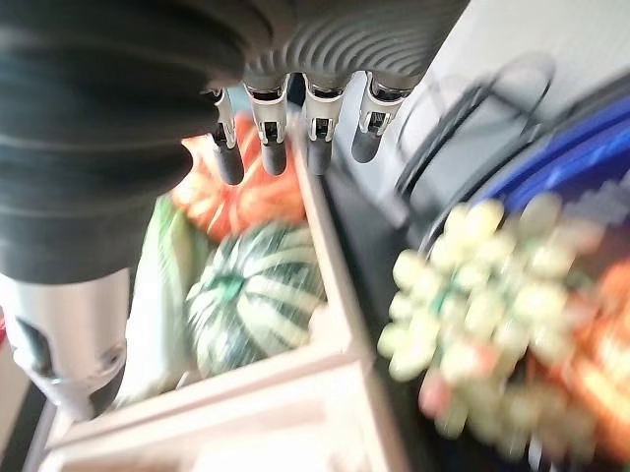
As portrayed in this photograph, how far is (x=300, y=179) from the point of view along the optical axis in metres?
0.43

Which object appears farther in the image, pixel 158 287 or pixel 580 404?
pixel 158 287

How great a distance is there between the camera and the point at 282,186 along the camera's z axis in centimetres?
45.6

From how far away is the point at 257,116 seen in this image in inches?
5.34

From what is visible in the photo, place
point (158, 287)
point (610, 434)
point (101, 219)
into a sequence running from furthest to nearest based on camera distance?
point (158, 287) > point (610, 434) > point (101, 219)

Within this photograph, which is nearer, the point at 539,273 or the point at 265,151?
the point at 265,151

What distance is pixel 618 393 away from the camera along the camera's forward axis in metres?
0.21

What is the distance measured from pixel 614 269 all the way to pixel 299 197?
1.103 feet

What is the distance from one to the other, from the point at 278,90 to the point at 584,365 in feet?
0.95

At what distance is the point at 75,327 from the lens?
0.198ft

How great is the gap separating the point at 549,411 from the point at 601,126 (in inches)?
8.35

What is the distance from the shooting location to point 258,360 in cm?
31.5

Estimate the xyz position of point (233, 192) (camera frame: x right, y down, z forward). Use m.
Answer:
(-0.101, -0.088, 0.473)

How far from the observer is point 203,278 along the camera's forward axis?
40.6 centimetres

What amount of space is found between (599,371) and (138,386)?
1.482ft

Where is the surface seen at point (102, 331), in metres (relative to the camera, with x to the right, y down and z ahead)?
(-0.041, 0.017, 0.065)

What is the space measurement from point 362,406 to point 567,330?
16.0 centimetres

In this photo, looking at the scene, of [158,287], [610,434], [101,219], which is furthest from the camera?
[158,287]

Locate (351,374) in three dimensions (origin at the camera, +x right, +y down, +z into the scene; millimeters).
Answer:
(42, 101, 254)

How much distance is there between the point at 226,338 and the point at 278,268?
93mm

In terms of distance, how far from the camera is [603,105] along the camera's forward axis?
0.659 feet

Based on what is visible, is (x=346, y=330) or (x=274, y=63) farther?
(x=346, y=330)

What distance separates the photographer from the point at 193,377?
388mm
